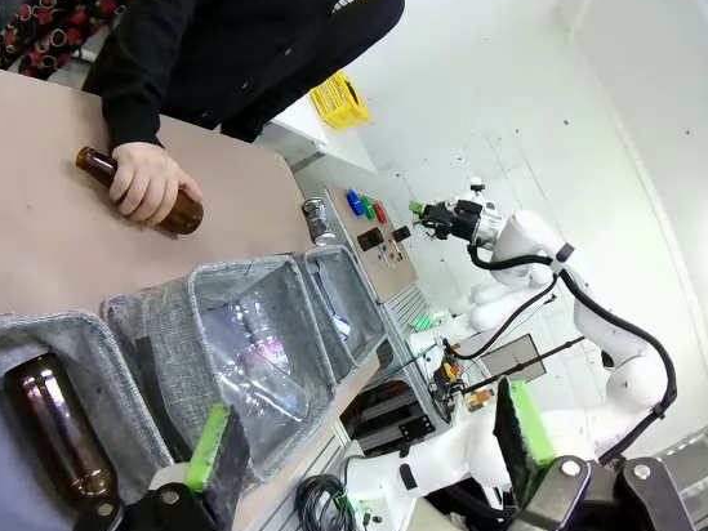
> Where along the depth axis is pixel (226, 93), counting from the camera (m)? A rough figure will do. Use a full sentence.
The camera is separated from pixel (226, 93) by 0.8 meters.
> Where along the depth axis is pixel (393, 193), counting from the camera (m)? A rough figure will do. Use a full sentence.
The camera is separated from pixel (393, 193) by 3.7 meters.
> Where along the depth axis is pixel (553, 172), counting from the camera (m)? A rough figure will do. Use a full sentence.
The camera is separated from pixel (553, 172) by 3.2 meters.
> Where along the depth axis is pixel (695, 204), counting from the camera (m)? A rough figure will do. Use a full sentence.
The camera is separated from pixel (695, 204) by 2.4 meters.
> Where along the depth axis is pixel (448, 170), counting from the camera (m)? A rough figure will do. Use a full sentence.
The camera is separated from pixel (448, 170) by 3.5 meters.
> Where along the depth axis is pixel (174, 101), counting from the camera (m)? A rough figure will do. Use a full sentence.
The camera is separated from pixel (174, 101) by 0.8 meters.
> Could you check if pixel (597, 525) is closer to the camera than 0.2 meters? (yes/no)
yes
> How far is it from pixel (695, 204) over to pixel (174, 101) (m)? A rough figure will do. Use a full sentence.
Pixel (695, 204) and pixel (174, 101) sit about 3.0 meters from each other.
